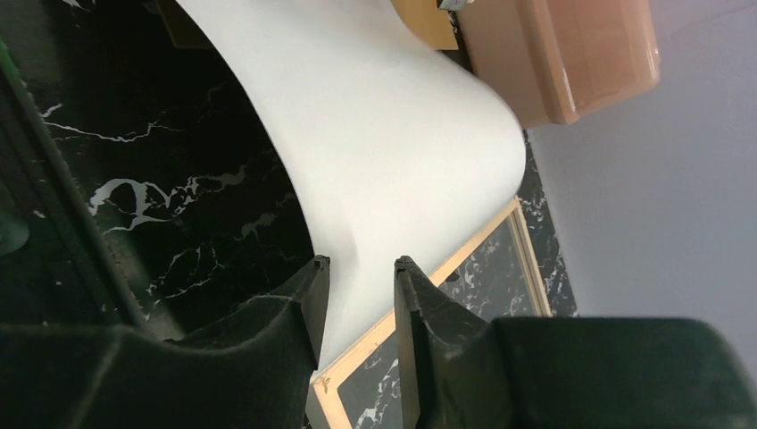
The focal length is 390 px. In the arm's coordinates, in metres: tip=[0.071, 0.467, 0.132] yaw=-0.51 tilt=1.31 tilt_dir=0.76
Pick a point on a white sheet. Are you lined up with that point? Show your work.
White sheet: at (395, 133)
Spot straight below the gripper: (214, 290)
Gap right in the picture ≈ 0.039 m
Gap up in the picture ≈ 0.077 m
Picture right, in the arm's axes = (cos(yaw), sin(yaw)) = (cos(-0.51), sin(-0.51)) = (0.873, -0.488)
Picture up, in the arm's axes = (-sin(yaw), cos(yaw)) = (0.488, 0.873)
Move = gap right × picture right + gap up × picture up = 0.039 × (0.873, -0.488) + 0.077 × (0.488, 0.873) = (0.072, 0.048) m
Goal = tip + move = (0.071, 0.467) + (0.072, 0.048) = (0.143, 0.515) m
Length of the move = √(0.072² + 0.048²) = 0.087 m
Lined up (within 0.02 m)? 0.087 ≥ 0.02, so no
